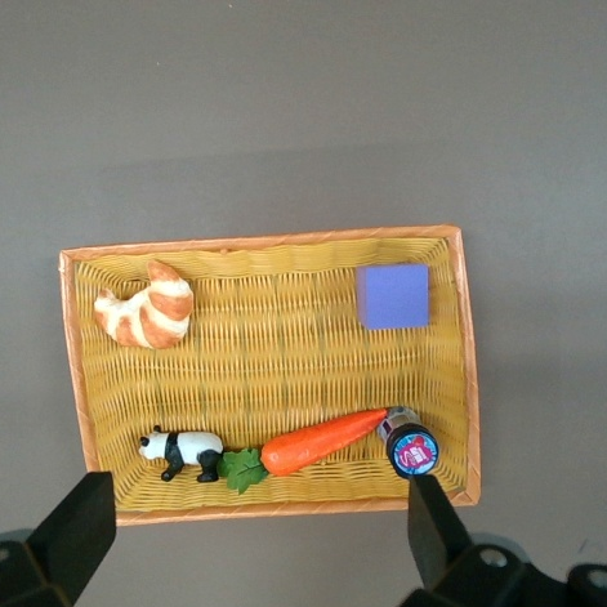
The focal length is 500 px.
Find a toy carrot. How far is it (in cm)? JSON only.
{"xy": [295, 450], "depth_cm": 53.1}
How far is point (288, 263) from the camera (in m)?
0.52
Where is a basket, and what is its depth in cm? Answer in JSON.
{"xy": [276, 357], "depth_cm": 55.3}
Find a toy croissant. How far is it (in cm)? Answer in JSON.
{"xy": [150, 321], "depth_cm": 50.2}
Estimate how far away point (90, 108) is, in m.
0.54
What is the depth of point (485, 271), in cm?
54.9
